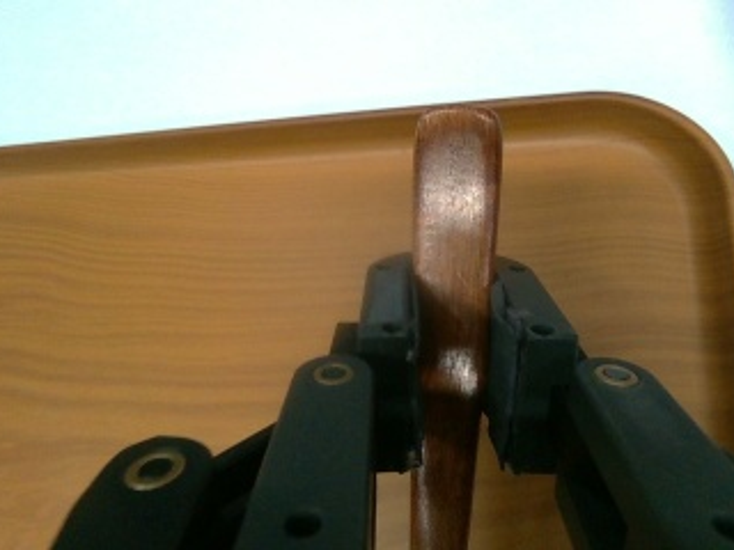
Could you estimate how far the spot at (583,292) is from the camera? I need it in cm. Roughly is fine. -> About 13 cm.
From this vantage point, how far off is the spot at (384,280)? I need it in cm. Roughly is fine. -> About 9 cm.
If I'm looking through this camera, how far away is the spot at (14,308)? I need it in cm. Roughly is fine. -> About 19 cm.
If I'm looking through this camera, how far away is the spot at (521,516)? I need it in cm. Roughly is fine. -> About 11 cm.
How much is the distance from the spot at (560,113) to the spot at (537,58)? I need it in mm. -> About 32 mm.
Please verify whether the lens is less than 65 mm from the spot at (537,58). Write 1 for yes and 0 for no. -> 0
